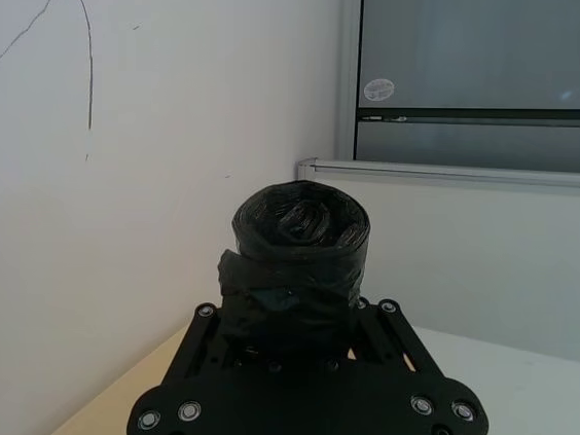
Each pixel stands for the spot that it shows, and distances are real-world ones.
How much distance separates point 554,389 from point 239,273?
0.555 m

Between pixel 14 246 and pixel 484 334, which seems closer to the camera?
pixel 14 246

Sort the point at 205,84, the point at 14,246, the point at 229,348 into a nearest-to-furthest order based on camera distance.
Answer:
the point at 229,348 < the point at 14,246 < the point at 205,84

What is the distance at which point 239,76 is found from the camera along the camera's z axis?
0.485 metres

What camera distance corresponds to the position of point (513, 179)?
1.996 feet

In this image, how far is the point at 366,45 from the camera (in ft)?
3.122

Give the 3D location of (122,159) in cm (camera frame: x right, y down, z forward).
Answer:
(-14.0, -4.8, 33.5)

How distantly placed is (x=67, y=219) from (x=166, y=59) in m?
0.166

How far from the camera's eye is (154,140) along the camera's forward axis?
0.367m

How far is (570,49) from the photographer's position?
0.810 m

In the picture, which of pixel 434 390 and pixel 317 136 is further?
pixel 317 136

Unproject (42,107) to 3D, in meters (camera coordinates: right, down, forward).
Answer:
(-0.162, -0.072, 0.260)

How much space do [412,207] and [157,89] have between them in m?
0.462

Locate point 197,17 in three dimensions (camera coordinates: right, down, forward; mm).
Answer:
(-90, -194, 391)

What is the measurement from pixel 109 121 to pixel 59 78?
0.052m

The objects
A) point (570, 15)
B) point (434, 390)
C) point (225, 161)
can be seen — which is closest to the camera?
point (434, 390)

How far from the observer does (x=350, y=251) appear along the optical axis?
0.406 ft

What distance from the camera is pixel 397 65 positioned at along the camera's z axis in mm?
935

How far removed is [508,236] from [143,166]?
1.791ft

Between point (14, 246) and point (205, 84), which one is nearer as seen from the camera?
point (14, 246)

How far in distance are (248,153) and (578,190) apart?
1.542 feet

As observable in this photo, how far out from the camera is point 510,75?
2.810 ft

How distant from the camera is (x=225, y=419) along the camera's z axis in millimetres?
107
